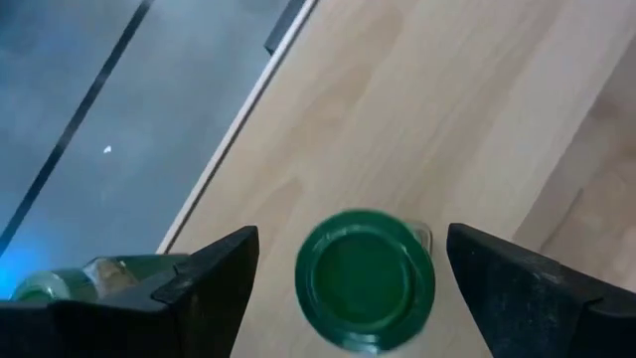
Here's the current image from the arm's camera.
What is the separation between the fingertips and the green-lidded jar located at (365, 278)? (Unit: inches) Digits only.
0.6
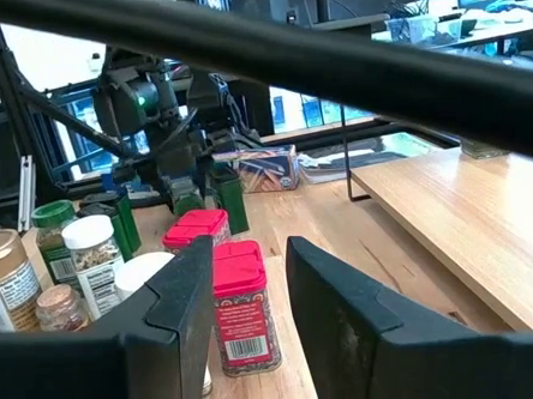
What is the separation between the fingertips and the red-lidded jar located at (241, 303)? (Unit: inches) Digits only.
6.9
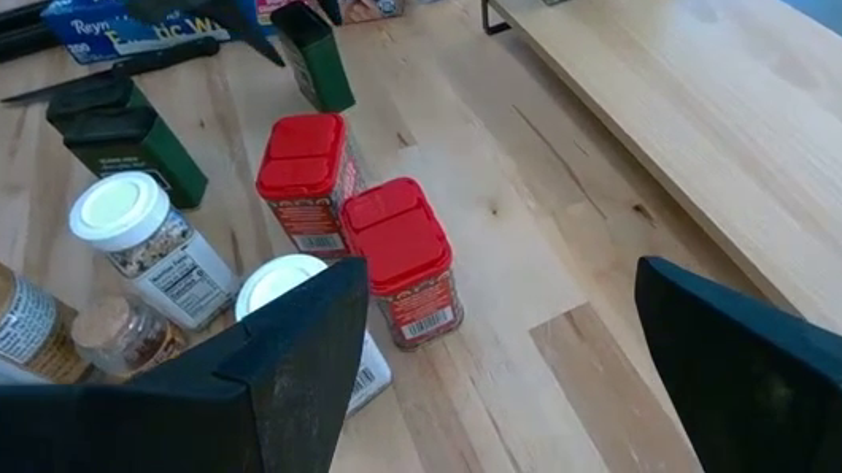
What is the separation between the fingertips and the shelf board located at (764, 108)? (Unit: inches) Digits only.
12.7
